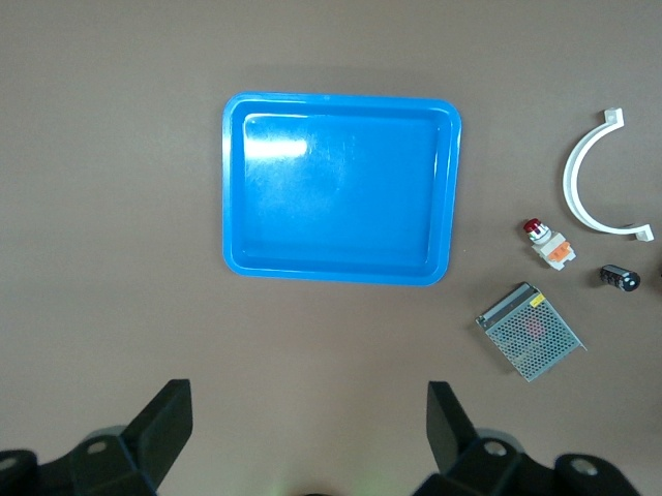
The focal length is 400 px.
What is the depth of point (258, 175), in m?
0.60
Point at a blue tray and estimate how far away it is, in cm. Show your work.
Pixel: (338, 183)
Edges: (222, 181), (454, 194)
Size in the image = √((454 - 222)² + (194 - 181)²) = 232 px
Physical size ≈ 33.3 cm
Depth = focal length · physical size / size in the image = 400 · 33.3 / 232 = 57.4 cm
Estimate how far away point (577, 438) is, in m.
0.67
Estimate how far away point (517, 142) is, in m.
0.58
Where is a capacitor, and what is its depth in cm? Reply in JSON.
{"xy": [617, 276], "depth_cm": 57.4}
